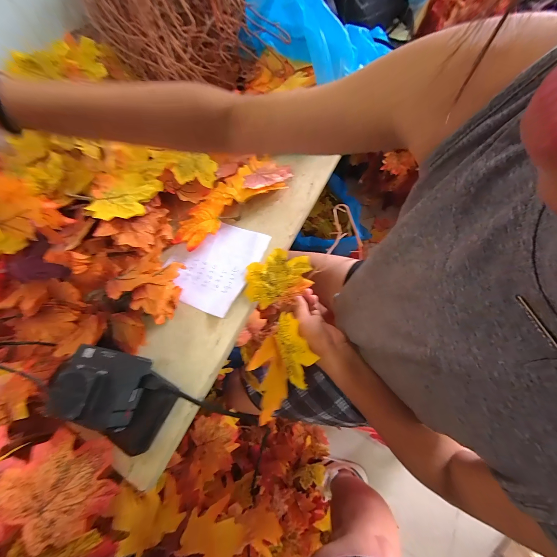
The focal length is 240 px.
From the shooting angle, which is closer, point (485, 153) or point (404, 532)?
point (485, 153)

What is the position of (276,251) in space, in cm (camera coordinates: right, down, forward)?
(-0.3, -3.6, 33.1)

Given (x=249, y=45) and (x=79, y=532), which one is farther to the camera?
(x=249, y=45)

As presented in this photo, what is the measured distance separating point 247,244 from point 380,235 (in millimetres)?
1008

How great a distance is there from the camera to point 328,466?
0.790 meters

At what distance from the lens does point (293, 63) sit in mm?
436

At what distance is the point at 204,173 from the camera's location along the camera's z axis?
1.351ft

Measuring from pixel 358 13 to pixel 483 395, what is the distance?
64.5 centimetres

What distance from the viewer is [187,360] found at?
0.299 metres

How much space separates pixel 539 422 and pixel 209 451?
461mm

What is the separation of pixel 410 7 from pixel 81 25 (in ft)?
2.365

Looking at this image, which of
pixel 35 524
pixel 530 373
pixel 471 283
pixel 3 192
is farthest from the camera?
pixel 3 192

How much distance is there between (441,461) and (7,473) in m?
0.402

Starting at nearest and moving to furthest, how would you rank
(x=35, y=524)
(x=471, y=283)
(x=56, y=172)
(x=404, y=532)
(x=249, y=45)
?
(x=471, y=283) → (x=35, y=524) → (x=56, y=172) → (x=249, y=45) → (x=404, y=532)

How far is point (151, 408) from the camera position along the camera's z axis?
262 millimetres

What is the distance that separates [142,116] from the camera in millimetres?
214

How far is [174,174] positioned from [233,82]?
0.835ft

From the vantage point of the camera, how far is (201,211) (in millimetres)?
388

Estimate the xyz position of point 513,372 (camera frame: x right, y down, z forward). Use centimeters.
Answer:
(12.2, 4.8, 12.5)

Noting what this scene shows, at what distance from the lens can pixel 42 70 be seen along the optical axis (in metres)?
0.371

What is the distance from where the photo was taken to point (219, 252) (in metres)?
0.365

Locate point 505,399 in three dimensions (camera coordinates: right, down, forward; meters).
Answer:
(0.121, 0.065, 0.128)

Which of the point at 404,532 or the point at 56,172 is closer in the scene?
the point at 56,172
